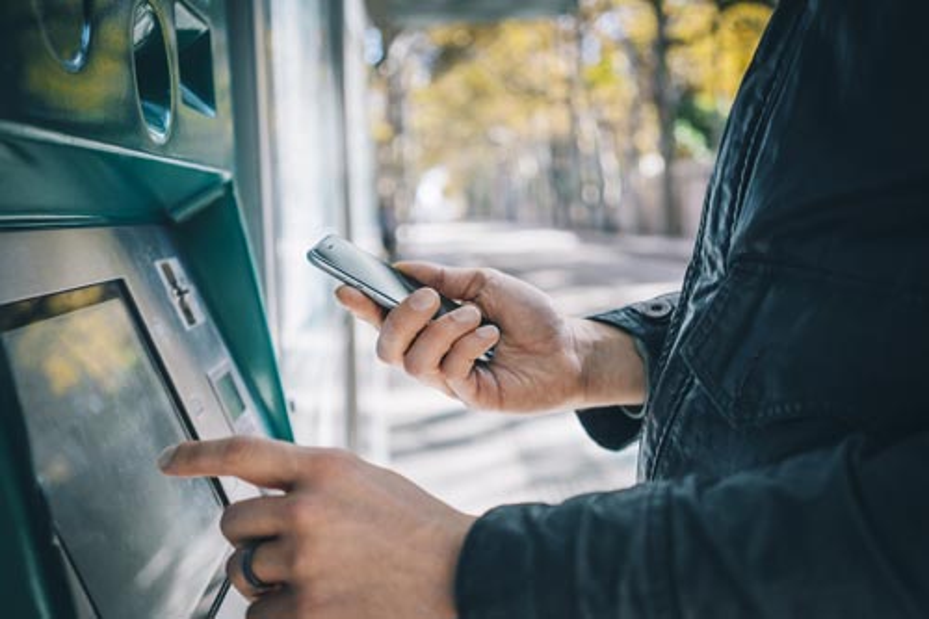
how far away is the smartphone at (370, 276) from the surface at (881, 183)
About 0.304m, straight-line.

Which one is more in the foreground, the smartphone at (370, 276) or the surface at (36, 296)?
Closer: the surface at (36, 296)

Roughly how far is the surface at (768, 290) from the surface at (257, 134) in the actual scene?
I get 0.435m.

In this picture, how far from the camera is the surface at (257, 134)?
About 1.008m from the camera.

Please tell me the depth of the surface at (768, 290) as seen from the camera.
0.706m from the camera.

